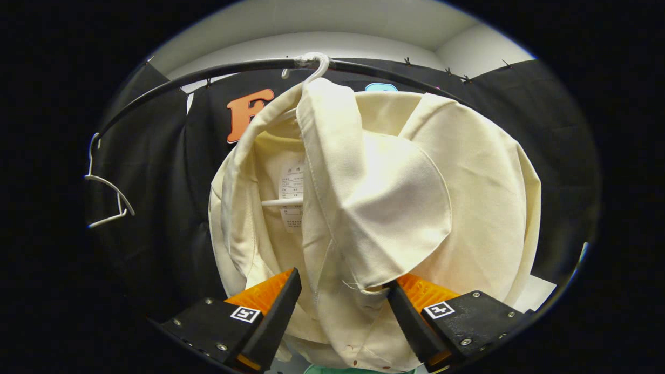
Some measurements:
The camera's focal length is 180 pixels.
What is the depth value of the spot at (438, 253)? Say it as you would aloud.
=> one hundred ten millimetres
What's the camera depth reading for the shirt at (368, 210)? Say it as you would aloud.
=> ninety-two millimetres
How far away does the spot at (317, 180) sit from the point where this was shot? Say it as you would aloud.
=> one hundred fourteen millimetres
Find the distance between the spot at (398, 135) and the camera. Say it as you would aloud.
=> one hundred twenty millimetres
how far the shirt at (368, 210) from the spot at (343, 143)
Say it as you would aloud.
=> fifty-two millimetres
Report the depth difference of the spot at (209, 141) with respect to the spot at (343, 143). Say it as you would aloud.
=> six hundred seventy-two millimetres
